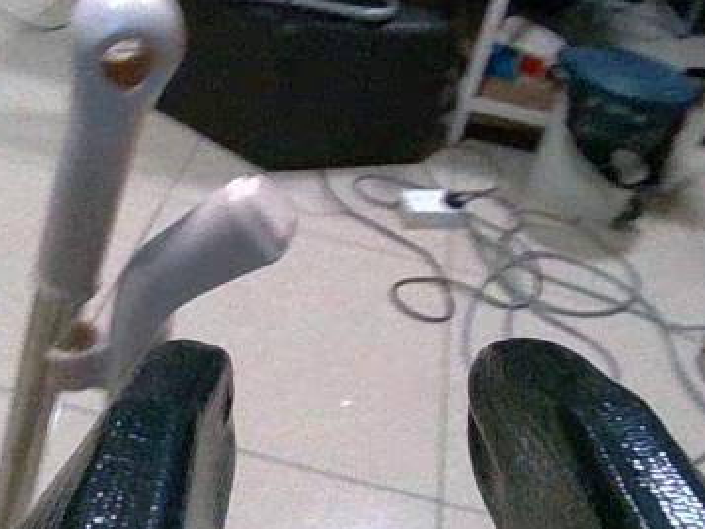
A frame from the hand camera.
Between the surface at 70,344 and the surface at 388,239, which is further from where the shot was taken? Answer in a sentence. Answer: Out of the surface at 388,239 and the surface at 70,344, the one further from the camera is the surface at 388,239.
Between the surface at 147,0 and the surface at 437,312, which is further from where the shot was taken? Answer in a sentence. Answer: Out of the surface at 437,312 and the surface at 147,0, the one further from the camera is the surface at 437,312.
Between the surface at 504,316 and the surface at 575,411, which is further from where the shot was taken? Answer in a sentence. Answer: Out of the surface at 575,411 and the surface at 504,316, the one further from the camera is the surface at 504,316.
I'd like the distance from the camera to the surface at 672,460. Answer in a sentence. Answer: Along the camera's viewing axis, the surface at 672,460 is 2.7 inches out.
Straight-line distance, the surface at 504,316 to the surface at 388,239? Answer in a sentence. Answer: The surface at 388,239 lies at a distance from the surface at 504,316 of about 10.6 inches.
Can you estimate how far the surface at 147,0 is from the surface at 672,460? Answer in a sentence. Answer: The distance of the surface at 672,460 from the surface at 147,0 is about 6.5 inches.
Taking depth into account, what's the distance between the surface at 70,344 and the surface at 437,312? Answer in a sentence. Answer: The 3D distance between the surface at 70,344 and the surface at 437,312 comes to 45.7 inches.
